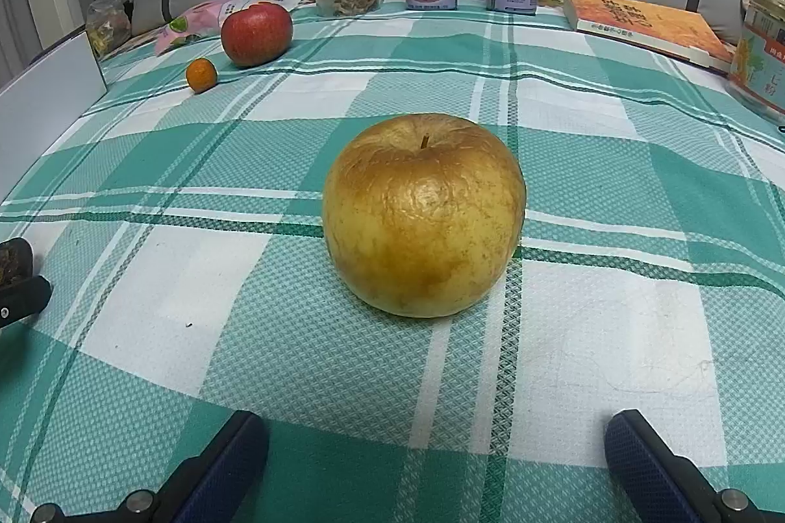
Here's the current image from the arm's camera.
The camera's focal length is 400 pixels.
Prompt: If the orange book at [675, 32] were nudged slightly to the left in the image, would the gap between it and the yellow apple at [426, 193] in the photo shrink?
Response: yes

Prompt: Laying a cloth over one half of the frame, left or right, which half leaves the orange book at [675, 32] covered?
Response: right

